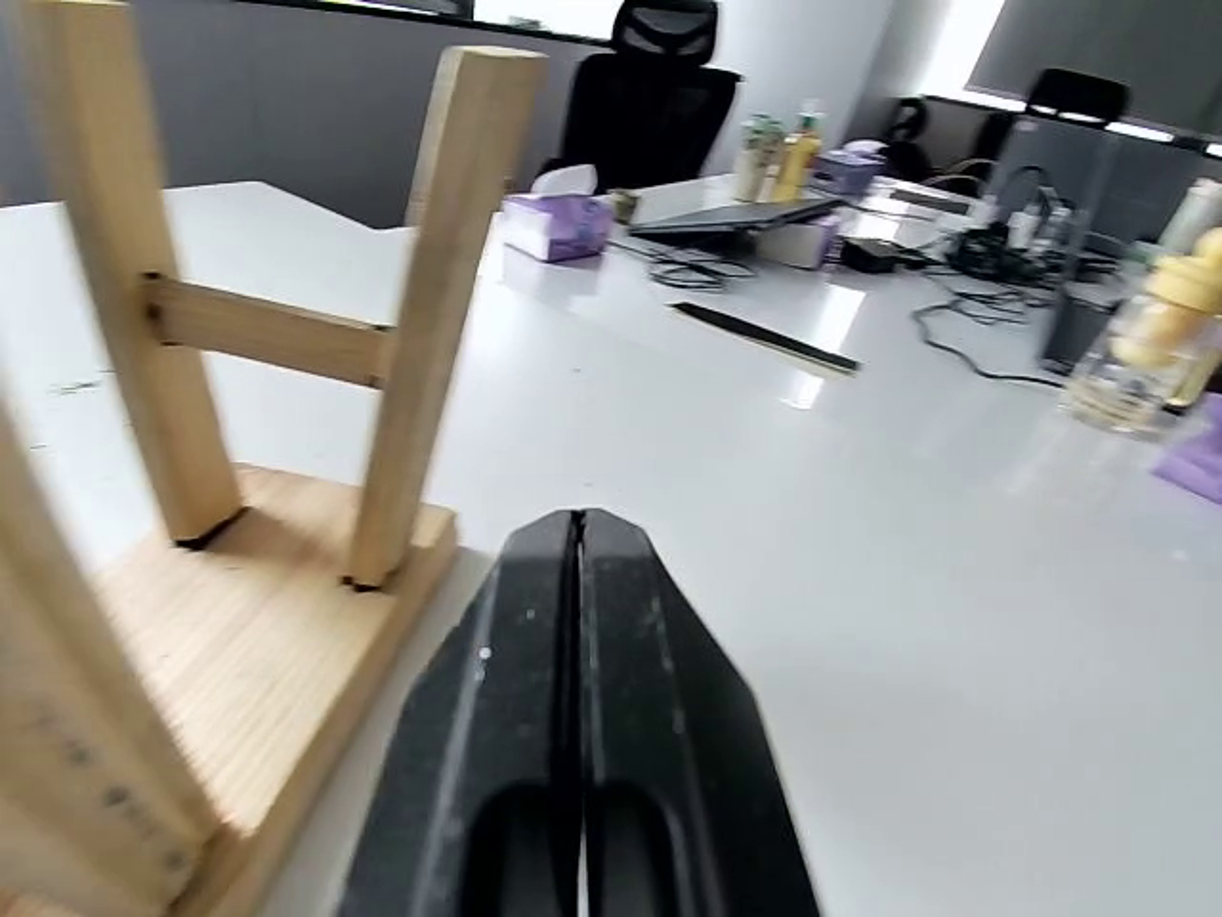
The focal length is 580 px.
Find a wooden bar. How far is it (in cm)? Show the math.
Location: (193, 316)
Edge pixels: (149, 307), (384, 357)
Apparent span = √((384 - 149)² + (357 - 307)²) = 240 px
Real span ≈ 8.4 cm
Depth = focal length × real span / apparent span = 580 × 8.4 / 240 = 20.3 cm
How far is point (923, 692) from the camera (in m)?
0.293
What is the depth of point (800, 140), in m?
1.072
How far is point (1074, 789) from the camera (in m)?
0.260
